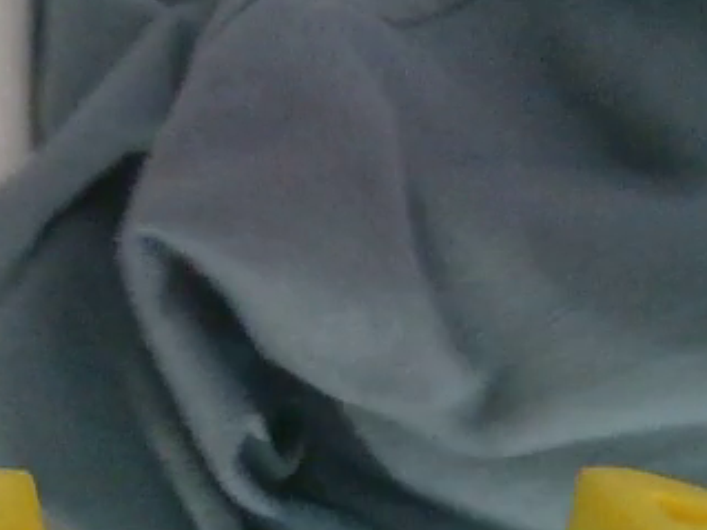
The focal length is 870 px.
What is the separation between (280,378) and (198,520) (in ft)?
0.092

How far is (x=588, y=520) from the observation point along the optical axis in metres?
0.093

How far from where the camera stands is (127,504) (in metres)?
0.152

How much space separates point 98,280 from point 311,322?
0.045 meters

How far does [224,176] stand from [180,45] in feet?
0.136

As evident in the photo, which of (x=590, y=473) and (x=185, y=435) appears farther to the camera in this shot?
(x=185, y=435)

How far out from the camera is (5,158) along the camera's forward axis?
0.197 m

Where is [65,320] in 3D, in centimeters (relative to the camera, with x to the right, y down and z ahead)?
(-5.2, 1.0, 15.7)

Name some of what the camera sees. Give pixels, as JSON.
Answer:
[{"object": "t-shirt", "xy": [468, 169]}]

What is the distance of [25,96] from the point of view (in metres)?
0.202

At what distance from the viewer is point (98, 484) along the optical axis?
0.152 metres

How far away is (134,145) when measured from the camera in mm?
160

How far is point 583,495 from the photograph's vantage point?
9.4 cm

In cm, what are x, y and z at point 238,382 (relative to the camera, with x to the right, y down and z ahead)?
(-2.0, 2.0, 15.0)

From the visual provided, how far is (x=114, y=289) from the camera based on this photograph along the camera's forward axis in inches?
6.38

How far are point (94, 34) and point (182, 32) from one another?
3.1 cm
